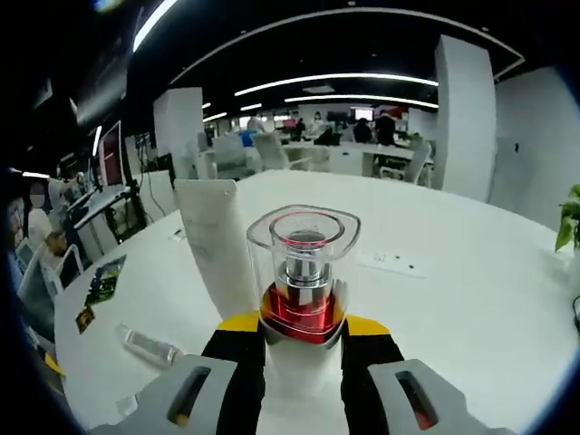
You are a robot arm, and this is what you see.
1. Next: depth of the spot at pixel <154, 227> minus depth of the tall white tube located at <217, 245>. Answer in feet. Digits only.
1.2
2. The spot at pixel <285, 112> — depth in feet? Digits only.
14.7
3. the spot at pixel <430, 102> vs the spot at pixel <308, 159>, which is further away
spot at pixel <430, 102>
